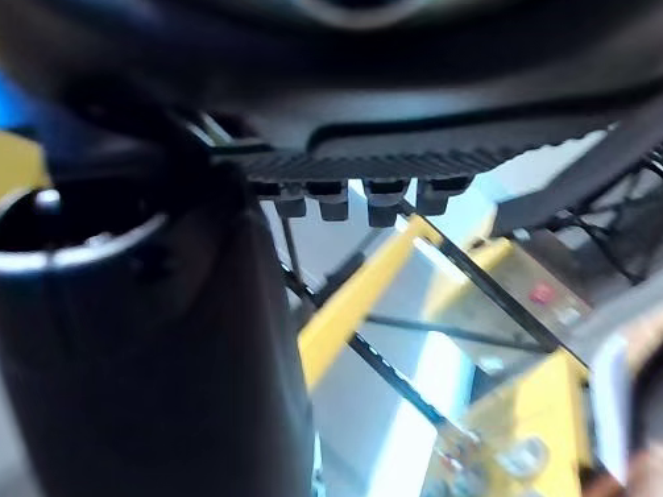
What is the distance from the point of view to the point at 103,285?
4.4 centimetres

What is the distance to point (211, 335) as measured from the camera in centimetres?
5.3

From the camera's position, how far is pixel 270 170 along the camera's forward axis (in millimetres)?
69

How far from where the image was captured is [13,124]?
0.173 ft

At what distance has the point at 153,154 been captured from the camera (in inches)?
2.01

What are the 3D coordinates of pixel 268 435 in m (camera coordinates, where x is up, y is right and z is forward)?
(-0.031, -0.010, 0.065)

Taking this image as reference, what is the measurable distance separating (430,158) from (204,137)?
39 millimetres

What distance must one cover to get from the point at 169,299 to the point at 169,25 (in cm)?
3.2

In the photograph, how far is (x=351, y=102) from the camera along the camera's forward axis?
0.055m

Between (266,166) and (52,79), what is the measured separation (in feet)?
0.102

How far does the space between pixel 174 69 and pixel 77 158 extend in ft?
0.058

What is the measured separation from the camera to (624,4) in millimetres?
44

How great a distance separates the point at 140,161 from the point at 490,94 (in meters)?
0.047

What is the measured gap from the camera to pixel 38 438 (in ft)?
0.165

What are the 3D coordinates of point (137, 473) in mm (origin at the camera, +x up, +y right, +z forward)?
(-31, -26, 54)

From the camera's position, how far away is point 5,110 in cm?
5.2

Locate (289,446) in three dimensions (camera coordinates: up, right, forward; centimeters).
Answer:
(-3.5, -0.7, 7.1)
